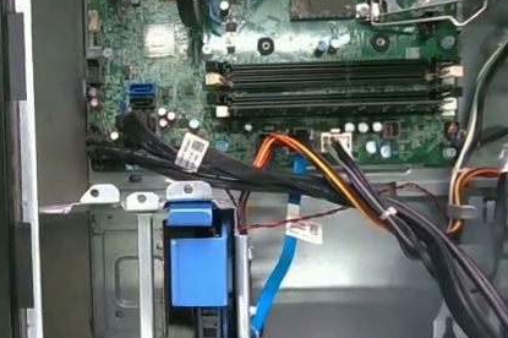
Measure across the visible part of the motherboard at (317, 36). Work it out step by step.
Physical size ≈ 24.4 cm
Edge pixels: (87, 36), (457, 36)
Apparent size = 457 - 87 = 370 px
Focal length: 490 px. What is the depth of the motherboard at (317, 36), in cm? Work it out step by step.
Depth = focal length * physical size / apparent size = 490 * 24.4 / 370 = 32.3 cm
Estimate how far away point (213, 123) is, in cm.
32.3
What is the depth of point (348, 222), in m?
0.342
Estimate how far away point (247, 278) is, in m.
0.199
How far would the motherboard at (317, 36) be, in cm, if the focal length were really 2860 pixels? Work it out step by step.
Depth = focal length * physical size / apparent size = 2860 * 24.4 / 370 = 188.6 cm
